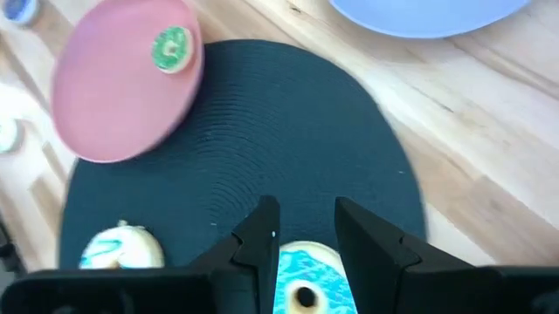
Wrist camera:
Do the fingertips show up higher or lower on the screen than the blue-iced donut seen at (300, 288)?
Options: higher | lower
higher
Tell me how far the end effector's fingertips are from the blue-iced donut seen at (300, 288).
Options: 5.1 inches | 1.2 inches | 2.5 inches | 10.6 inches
5.1 inches
